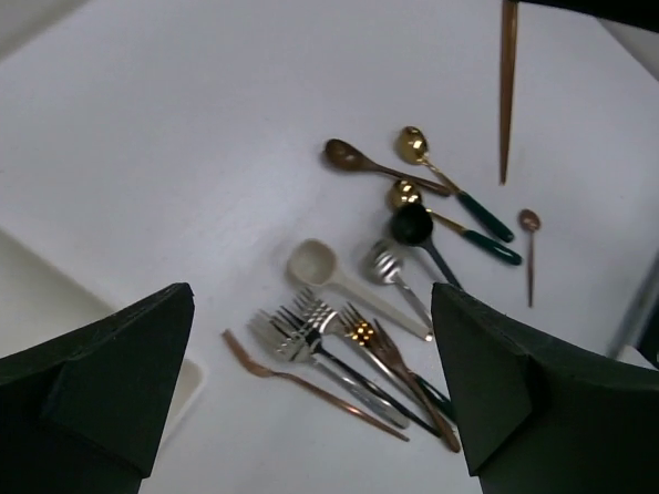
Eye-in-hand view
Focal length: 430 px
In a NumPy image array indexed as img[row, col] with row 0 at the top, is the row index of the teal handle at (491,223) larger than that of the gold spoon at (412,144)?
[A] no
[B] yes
B
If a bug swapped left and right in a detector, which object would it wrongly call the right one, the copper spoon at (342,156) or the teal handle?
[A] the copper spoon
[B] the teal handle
A
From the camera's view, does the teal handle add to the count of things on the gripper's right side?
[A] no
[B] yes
B
